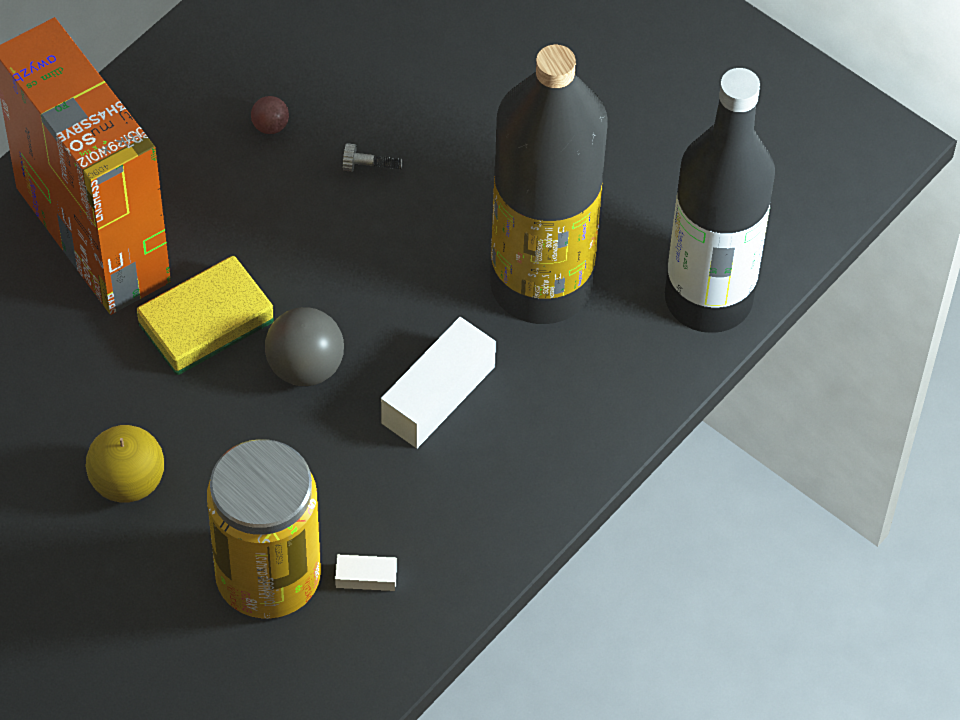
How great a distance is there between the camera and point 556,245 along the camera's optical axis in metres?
2.61

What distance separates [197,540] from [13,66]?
41.2 cm

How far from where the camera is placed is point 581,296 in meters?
2.70

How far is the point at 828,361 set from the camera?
3.31 meters

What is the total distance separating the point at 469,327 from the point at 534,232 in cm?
11.3

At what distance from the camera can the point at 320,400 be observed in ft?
8.76

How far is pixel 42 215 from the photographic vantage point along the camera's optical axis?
2.74 metres

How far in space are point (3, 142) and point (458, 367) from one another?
4.182 ft

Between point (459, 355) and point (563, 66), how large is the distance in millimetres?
297

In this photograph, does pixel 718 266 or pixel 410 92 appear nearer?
pixel 718 266

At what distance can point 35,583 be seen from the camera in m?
2.57

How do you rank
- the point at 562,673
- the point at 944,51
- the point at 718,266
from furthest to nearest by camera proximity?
the point at 562,673 > the point at 944,51 > the point at 718,266

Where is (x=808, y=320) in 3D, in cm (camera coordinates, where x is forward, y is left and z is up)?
(327.7, -33.6, 4.0)

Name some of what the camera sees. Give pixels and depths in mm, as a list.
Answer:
- block (366, 572): 2568 mm

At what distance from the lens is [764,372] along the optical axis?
3413 mm

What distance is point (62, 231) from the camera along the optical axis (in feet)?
8.88

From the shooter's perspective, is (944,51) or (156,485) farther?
(944,51)

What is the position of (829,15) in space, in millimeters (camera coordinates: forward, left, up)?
(2889, -315, 310)
